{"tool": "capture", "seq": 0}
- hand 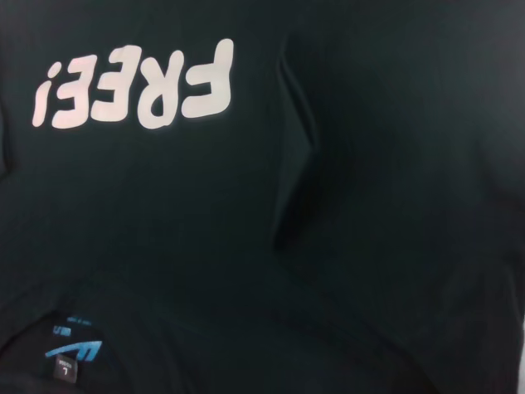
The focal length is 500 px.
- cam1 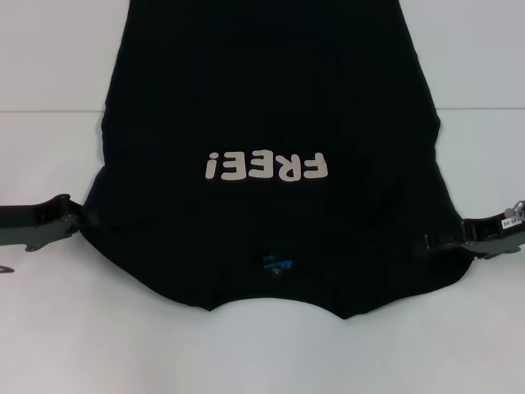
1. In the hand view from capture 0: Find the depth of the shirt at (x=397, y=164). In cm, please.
22.6 cm
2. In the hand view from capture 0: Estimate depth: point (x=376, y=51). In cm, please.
24.8 cm
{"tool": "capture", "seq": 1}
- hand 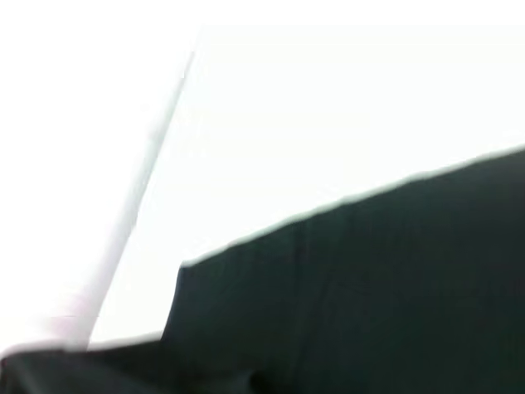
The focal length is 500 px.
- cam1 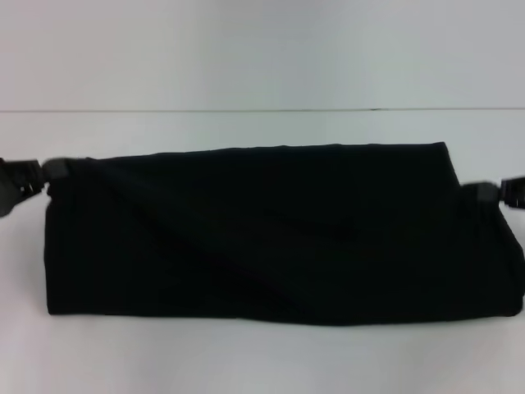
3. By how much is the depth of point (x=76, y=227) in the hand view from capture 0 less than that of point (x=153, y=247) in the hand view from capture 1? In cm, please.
47.9 cm
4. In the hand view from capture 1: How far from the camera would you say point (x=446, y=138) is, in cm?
39.4 cm
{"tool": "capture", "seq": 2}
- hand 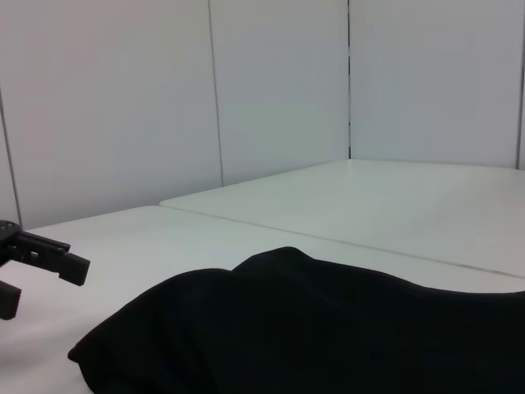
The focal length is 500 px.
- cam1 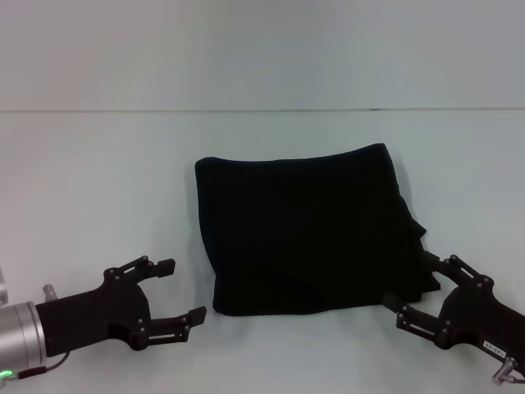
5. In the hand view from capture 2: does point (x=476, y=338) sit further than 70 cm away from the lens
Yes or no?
no
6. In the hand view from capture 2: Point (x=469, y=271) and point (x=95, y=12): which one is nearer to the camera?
point (x=469, y=271)
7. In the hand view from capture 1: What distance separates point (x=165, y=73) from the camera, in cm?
105.7 cm
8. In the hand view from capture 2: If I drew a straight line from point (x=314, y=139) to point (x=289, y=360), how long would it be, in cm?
91.3 cm
